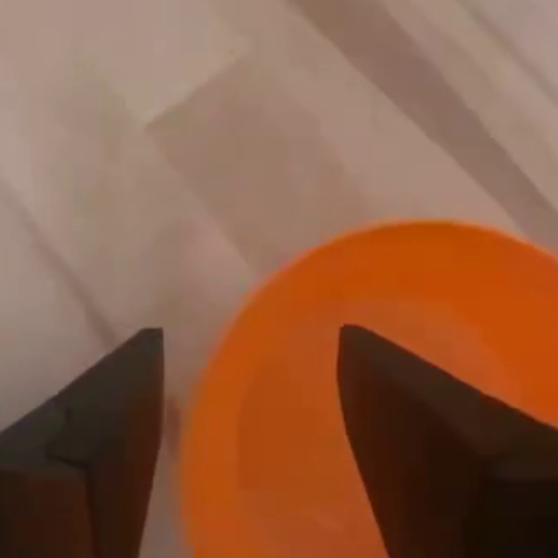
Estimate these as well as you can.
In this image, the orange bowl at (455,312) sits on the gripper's right.
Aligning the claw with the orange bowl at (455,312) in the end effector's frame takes 69 mm right and 23 mm down.
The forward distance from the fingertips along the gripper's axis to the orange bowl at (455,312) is 65 mm.
